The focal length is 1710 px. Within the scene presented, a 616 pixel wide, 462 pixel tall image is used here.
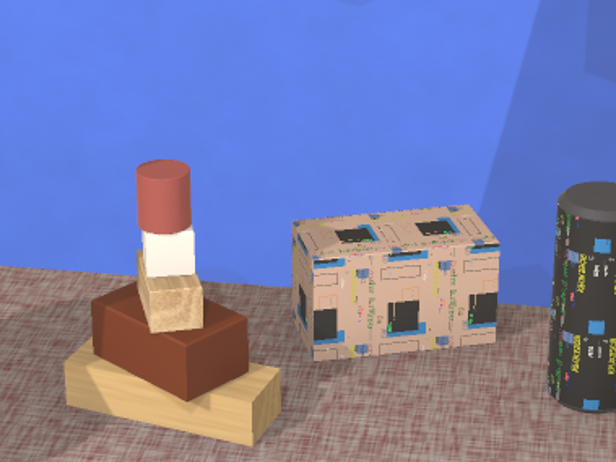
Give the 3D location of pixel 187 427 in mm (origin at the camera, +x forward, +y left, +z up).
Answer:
(1030, 72, -118)

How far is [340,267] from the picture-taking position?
1088mm

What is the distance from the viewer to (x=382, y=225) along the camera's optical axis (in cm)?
112.9

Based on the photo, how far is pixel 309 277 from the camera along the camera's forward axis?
3.601ft

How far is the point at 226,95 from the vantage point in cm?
145.2

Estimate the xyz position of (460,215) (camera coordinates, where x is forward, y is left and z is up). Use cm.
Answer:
(114.4, -10.1, 1.0)

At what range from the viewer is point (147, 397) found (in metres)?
1.03

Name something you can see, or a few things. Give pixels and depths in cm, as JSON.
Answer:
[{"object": "can", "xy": [597, 296], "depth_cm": 102.0}, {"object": "cylinder", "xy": [163, 196], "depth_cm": 98.1}, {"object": "block", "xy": [169, 300], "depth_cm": 99.2}]

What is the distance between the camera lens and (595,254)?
1.01 m

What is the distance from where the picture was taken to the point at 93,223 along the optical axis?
1523mm

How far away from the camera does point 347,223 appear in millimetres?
1131
